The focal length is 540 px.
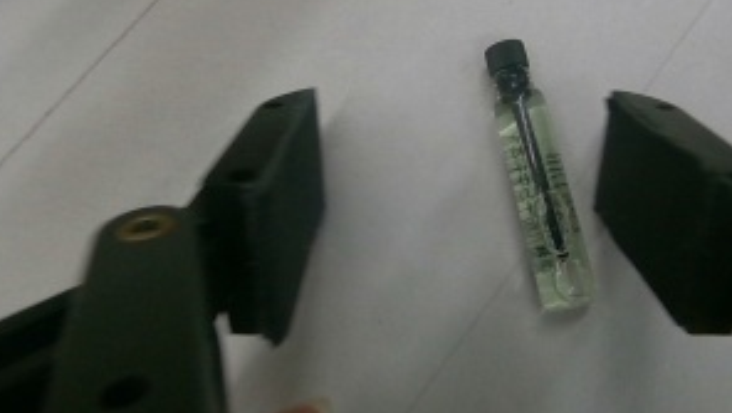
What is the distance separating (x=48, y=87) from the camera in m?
0.12

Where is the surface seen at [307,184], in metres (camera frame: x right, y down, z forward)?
(-0.009, -0.004, 0.091)

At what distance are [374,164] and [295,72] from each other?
2.5cm

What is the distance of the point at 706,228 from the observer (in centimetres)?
6.5

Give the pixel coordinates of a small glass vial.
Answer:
(537, 189)

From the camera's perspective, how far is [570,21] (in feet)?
0.36

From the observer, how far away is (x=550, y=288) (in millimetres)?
97

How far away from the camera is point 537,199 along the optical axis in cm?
9.9

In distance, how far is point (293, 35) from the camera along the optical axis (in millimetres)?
113

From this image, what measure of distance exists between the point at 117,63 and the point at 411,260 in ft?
0.24

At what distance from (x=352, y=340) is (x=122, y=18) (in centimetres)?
8.2

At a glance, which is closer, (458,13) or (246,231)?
(246,231)

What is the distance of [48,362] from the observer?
0.219 feet

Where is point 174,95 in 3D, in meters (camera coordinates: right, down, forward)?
(-0.039, -0.023, 0.113)

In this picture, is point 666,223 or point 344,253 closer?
point 666,223

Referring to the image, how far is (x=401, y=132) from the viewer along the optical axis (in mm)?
109

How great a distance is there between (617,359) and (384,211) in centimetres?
5.3
